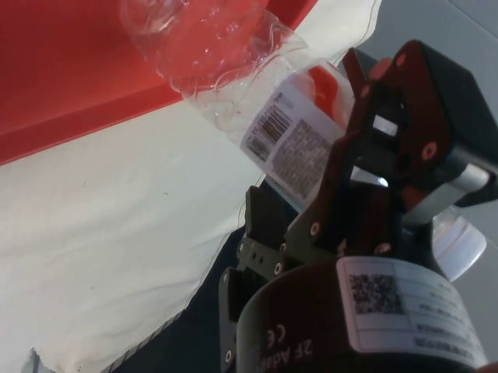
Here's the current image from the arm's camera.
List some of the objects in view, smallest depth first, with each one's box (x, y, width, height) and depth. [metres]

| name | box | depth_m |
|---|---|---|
| red plastic tray | [0, 0, 317, 165] | 0.275 |
| white cloth | [0, 0, 380, 373] | 0.497 |

